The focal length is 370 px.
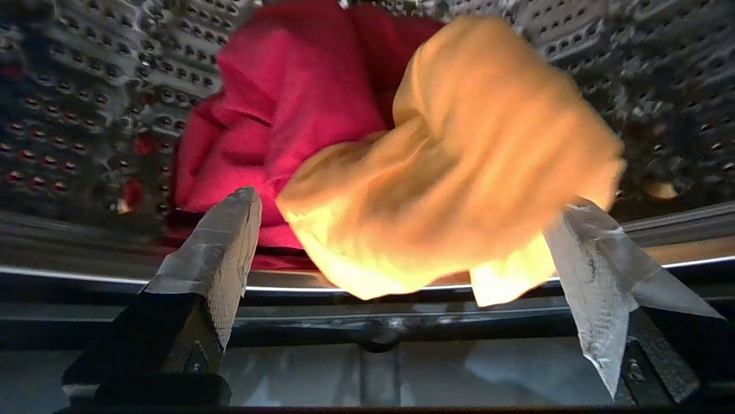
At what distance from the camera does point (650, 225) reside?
221 mm

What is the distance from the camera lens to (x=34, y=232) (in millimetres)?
183

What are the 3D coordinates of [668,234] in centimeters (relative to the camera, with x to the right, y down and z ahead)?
(17.0, 1.4, 21.0)

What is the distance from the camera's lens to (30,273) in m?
0.17

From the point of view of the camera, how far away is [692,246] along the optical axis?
199 mm

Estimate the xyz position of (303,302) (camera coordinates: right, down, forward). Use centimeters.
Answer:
(-4.5, 6.2, 24.6)

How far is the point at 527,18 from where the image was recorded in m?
0.37

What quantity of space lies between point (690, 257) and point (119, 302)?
31.1cm

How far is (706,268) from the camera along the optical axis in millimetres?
193

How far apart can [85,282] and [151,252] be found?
1.41 inches

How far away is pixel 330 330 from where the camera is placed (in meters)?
0.26

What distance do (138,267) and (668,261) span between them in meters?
0.29

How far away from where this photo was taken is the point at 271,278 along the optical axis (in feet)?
0.82

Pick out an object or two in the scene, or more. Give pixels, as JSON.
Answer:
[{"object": "pink-red garment", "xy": [287, 98]}, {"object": "yellow-orange cloth", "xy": [460, 161]}]
